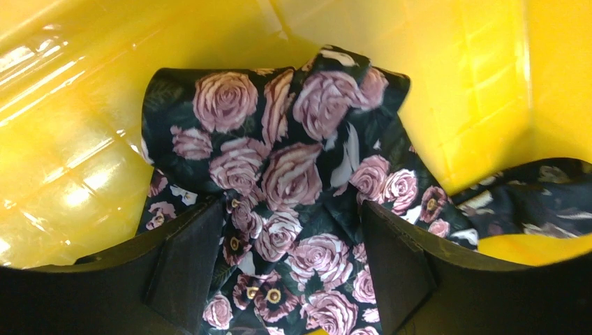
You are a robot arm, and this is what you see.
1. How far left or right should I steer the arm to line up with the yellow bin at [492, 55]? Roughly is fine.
Right by 4 in
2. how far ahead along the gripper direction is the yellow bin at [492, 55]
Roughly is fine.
3 in
